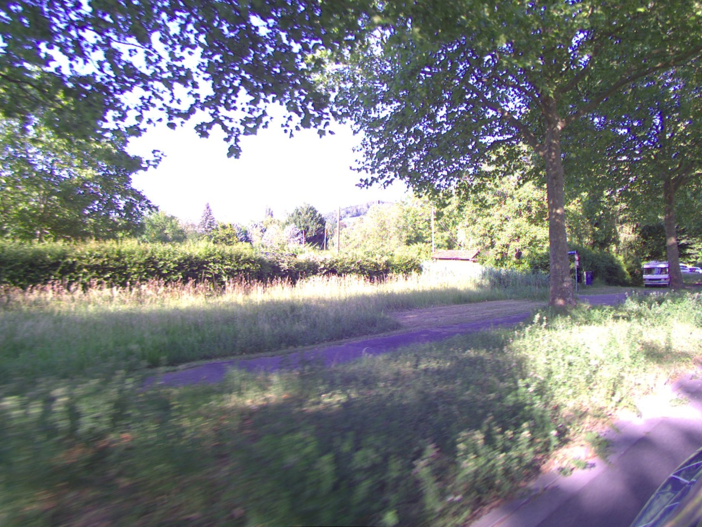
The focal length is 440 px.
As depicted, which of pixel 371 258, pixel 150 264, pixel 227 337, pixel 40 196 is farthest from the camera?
pixel 371 258

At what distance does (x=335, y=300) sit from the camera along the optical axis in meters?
18.3

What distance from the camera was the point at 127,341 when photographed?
1129 centimetres

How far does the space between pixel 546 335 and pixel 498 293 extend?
70.3 feet

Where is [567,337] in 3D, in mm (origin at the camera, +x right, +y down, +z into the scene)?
(3729, 1225, 7689)

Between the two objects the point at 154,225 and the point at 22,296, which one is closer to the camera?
the point at 22,296

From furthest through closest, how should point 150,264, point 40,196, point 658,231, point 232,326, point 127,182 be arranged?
point 658,231, point 127,182, point 40,196, point 150,264, point 232,326

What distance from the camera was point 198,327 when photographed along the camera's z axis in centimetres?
1333

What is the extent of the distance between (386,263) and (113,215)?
1822 cm

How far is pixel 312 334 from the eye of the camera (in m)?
13.8

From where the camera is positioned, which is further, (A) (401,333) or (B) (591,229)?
(B) (591,229)

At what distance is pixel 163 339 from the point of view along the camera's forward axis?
11.4 metres

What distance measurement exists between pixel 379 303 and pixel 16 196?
625 inches

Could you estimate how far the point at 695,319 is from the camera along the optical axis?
31.0 ft

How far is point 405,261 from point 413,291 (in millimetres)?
7189

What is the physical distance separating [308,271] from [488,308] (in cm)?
1010

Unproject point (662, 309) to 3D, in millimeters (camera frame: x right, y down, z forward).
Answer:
(7164, 1026, 10331)

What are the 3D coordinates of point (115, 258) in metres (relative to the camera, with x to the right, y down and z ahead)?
(-9.18, -0.21, 16.65)

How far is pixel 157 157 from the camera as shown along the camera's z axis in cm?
798

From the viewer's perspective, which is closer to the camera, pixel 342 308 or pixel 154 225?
pixel 342 308

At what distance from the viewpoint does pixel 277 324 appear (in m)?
14.0

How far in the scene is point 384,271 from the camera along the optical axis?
3172 centimetres

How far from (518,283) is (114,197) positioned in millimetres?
25402
